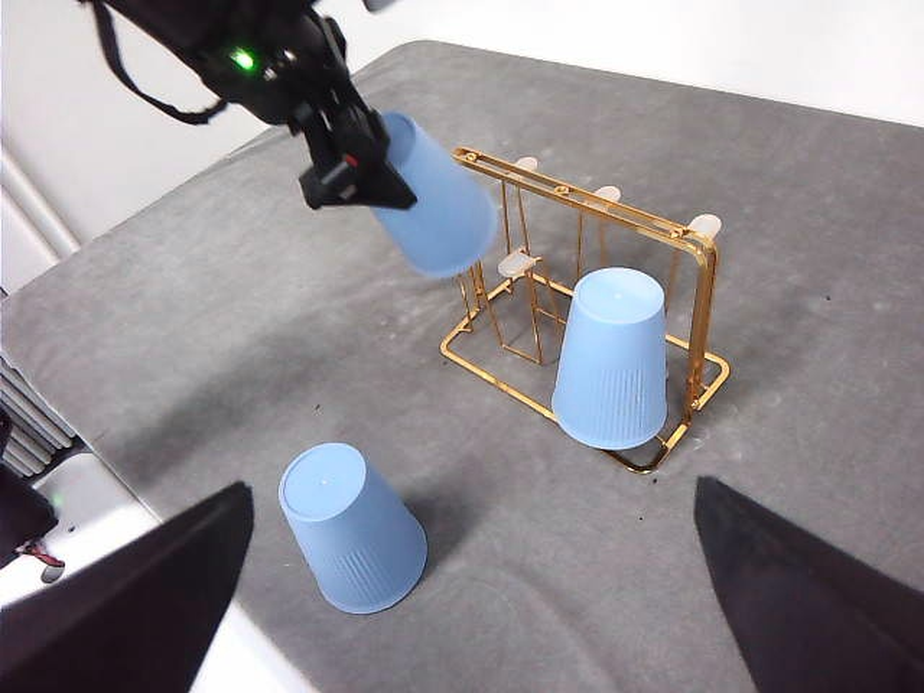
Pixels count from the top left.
Is the ribbed blue cup near (361, 540)'s width bigger than 4 centimetres?
Yes.
